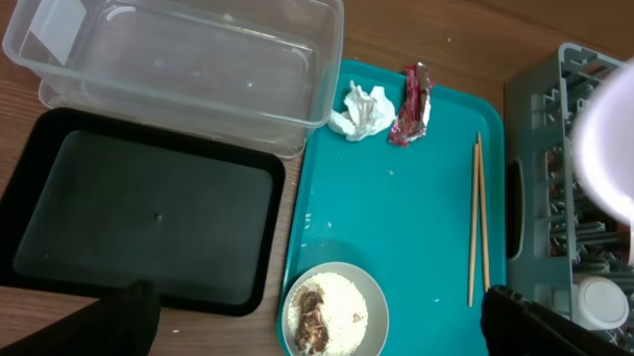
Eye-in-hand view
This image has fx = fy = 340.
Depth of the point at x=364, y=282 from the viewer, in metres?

Approximately 0.410m

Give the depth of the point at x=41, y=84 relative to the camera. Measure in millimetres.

Approximately 387mm

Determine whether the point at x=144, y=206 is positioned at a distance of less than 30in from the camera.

Yep

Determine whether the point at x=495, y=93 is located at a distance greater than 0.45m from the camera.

Yep

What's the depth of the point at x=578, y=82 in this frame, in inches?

Approximately 21.6in

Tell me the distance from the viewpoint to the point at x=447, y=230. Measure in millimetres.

Approximately 474mm

